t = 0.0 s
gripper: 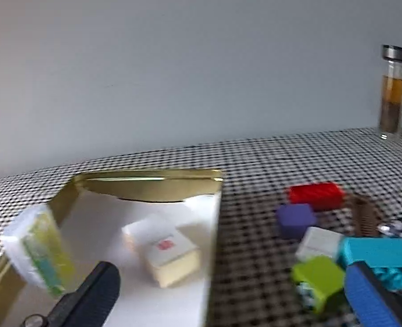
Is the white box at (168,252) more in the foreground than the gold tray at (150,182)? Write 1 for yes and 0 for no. 1
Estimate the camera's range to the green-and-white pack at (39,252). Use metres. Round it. 0.19m.
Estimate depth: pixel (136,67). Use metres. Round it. 0.48m.
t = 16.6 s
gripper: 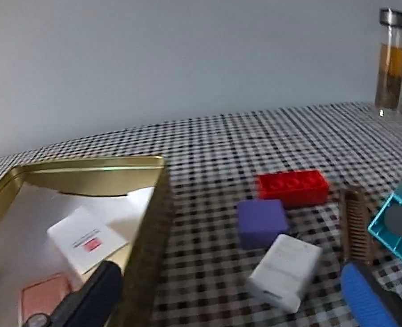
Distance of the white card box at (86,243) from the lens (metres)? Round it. 0.18m.
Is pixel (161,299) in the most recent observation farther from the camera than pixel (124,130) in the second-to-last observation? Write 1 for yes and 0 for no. 0
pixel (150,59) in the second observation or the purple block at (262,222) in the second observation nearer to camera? The purple block at (262,222) in the second observation.
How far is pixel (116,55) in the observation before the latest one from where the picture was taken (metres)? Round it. 0.47m.
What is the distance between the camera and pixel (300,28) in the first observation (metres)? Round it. 0.47m.
